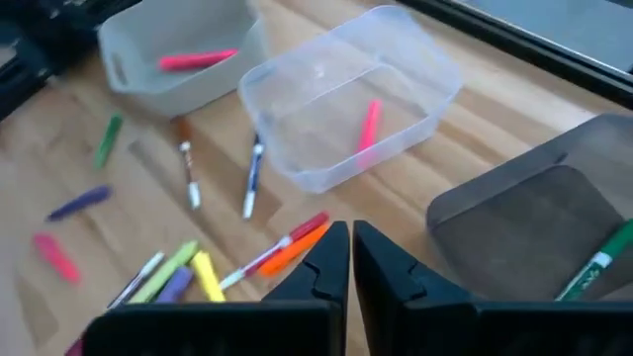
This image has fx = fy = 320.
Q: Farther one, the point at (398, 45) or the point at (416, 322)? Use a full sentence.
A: Ranking the point at (398, 45) and the point at (416, 322) by depth, the farther comes out as the point at (398, 45).
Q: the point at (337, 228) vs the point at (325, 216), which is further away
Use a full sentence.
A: Comparing the point at (337, 228) with the point at (325, 216), the object at greater depth is the point at (325, 216).
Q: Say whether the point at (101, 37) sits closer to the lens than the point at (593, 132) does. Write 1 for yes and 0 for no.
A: 0
